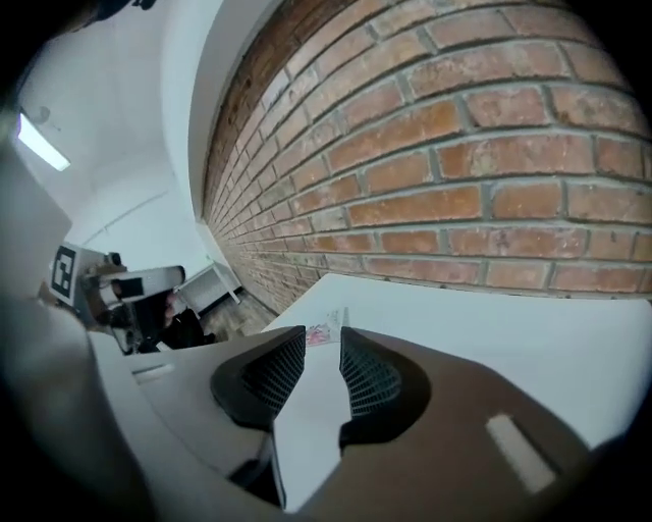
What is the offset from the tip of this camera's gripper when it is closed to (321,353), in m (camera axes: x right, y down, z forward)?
(0.001, 0.107, 0.120)

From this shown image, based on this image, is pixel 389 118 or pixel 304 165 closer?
pixel 389 118

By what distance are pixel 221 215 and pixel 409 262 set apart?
1304mm

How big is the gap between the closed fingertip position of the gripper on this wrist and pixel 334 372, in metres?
0.14

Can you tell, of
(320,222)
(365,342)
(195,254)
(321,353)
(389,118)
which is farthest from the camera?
(195,254)

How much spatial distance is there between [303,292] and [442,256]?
1.912ft

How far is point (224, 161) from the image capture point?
579 mm

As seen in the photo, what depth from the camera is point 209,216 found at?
5.043 feet

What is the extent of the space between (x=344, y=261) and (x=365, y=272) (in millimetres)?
61

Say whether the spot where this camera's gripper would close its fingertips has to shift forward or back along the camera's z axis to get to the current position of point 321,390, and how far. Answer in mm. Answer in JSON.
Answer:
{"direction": "forward", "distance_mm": 63}

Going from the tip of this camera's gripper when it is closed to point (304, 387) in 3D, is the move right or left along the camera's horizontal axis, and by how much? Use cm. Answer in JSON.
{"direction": "left", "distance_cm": 2.3}

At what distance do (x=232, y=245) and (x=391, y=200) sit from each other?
1422 mm

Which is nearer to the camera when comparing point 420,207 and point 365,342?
point 365,342

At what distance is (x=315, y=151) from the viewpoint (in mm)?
278

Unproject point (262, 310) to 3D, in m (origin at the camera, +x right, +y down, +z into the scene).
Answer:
(-0.790, 0.690, 1.790)

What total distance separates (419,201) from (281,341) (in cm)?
25.0

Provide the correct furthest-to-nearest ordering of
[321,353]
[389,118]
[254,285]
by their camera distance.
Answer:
[254,285], [321,353], [389,118]

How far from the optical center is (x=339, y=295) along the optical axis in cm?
34.8

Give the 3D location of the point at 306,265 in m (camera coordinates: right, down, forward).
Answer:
(-0.068, 0.035, 0.540)

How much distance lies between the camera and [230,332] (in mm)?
1566

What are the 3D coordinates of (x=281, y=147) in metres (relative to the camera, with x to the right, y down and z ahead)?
(-0.108, -0.270, 0.328)

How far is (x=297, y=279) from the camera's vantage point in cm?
65.5

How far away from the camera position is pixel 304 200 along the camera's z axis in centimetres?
37.6

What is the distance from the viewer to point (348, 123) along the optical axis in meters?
0.21

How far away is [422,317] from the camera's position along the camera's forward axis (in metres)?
0.21

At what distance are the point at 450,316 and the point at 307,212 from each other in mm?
382
